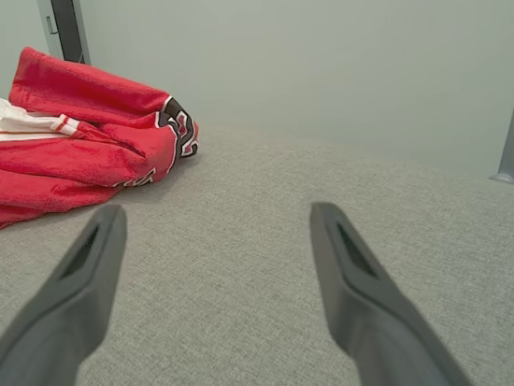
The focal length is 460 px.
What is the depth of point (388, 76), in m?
0.742
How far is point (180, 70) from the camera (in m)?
1.034
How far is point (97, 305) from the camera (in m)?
0.086
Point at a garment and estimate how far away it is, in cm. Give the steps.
Pixel: (36, 152)
Edge pixels: (37, 50), (77, 207)
Size in pixels = √((77 - 37)² + (207 - 50)²) = 162 px
True size ≈ 15.6 cm
Depth = focal length · true size / size in pixels = 460 · 15.6 / 162 = 44.3 cm
